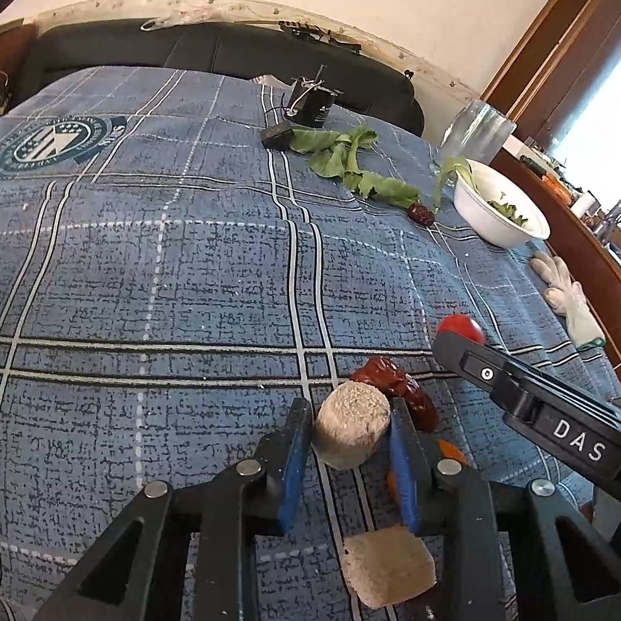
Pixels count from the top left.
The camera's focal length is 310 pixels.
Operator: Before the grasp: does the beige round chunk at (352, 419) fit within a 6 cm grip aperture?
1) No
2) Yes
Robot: 2)
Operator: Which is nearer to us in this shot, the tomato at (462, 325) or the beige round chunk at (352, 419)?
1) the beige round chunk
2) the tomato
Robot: 1)
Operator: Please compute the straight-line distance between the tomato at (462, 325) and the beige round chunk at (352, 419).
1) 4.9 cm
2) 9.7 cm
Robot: 2)
